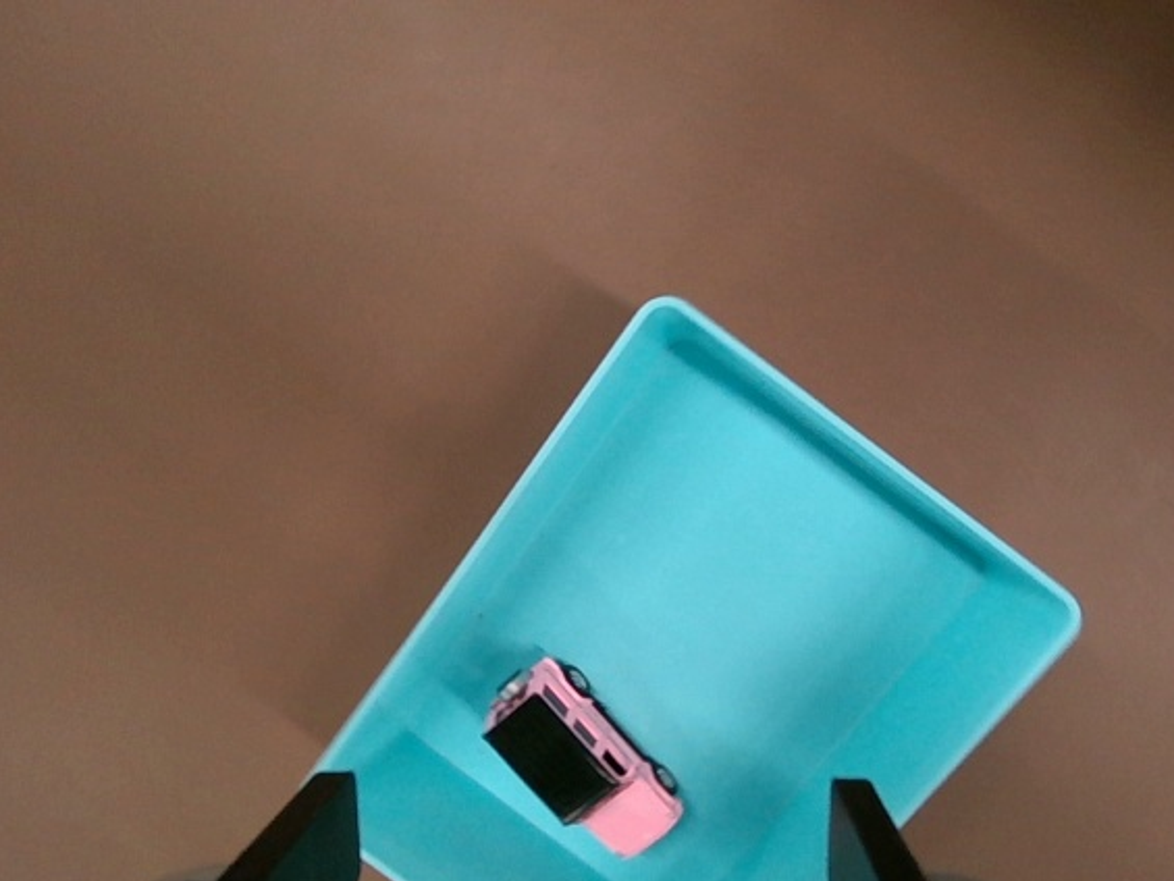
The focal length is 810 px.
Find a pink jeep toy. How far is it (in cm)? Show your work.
Position in the image: (549, 728)
Endpoints: (508, 679), (656, 840)
Size in pixels = sqrt((656 - 508)^2 + (840 - 679)^2) = 219 px
Actual size: about 12.7 cm
Depth = focal length * actual size / size in pixels = 810 * 12.7 / 219 = 47.0 cm
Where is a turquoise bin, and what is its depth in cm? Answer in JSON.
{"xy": [794, 622], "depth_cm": 46.2}
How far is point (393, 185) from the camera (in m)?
0.450
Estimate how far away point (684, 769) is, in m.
0.483
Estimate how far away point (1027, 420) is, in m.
0.434
